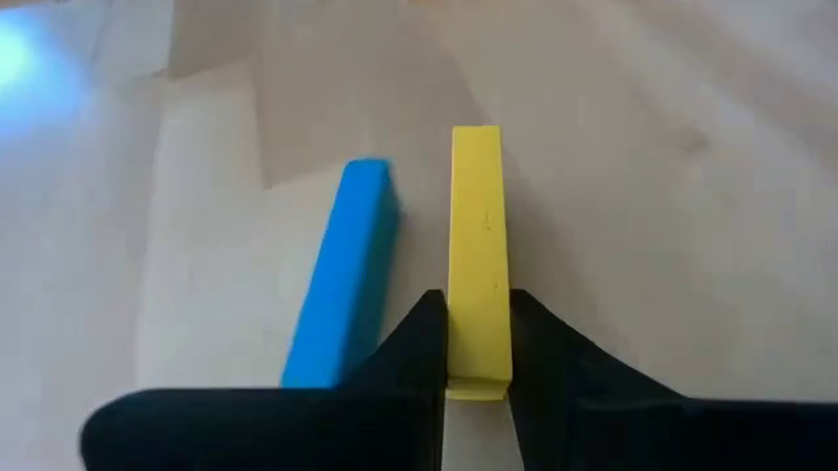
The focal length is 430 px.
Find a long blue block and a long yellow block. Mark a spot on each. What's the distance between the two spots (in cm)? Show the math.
Long blue block: pixel (338, 325), depth ≈ 10.3 cm
Long yellow block: pixel (478, 270), depth ≈ 10.1 cm
Gap across the image ≈ 3.6 cm
Depth gap = 10.3 − 10.1 = 0.2 cm
Distance = √(gap across the image² + depth gap²) = √(3.6² + 0.2²) = 3.6 cm
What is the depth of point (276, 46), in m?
0.230
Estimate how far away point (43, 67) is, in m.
0.252
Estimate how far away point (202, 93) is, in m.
0.213
